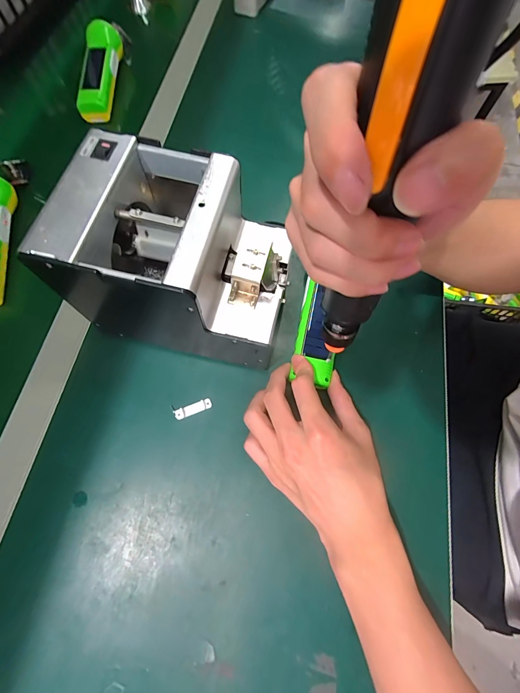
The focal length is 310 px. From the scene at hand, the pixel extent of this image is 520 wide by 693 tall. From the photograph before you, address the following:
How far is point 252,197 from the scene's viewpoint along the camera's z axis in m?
0.515

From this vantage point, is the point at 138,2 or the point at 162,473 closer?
the point at 162,473

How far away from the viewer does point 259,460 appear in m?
0.277

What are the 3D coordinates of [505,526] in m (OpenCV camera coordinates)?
(0.289, 0.213, 0.363)

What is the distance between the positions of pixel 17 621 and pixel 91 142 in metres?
0.392

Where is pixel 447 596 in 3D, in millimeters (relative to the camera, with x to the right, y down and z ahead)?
(160, 212, 262)

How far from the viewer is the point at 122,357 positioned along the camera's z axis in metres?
0.333

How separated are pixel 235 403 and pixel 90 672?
23.9 cm

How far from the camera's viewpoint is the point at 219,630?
25.6 cm

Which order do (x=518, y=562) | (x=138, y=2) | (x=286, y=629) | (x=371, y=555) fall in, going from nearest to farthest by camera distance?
(x=371, y=555) → (x=286, y=629) → (x=518, y=562) → (x=138, y=2)

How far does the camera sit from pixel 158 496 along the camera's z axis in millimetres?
290

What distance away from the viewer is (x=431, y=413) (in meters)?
0.322

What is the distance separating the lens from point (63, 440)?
0.309m

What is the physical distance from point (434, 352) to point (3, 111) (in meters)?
0.849

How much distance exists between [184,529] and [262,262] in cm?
24.8

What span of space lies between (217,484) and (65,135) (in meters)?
0.792

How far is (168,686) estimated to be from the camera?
242mm

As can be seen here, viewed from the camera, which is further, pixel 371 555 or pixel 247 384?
pixel 247 384

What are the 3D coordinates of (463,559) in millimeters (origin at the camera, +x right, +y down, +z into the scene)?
(253, 264, 383)

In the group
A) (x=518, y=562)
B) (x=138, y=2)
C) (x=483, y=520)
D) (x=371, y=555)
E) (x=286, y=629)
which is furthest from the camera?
(x=138, y=2)

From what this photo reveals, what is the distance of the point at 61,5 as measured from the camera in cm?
59.8

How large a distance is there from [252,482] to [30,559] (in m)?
0.206

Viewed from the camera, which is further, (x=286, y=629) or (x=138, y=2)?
(x=138, y=2)
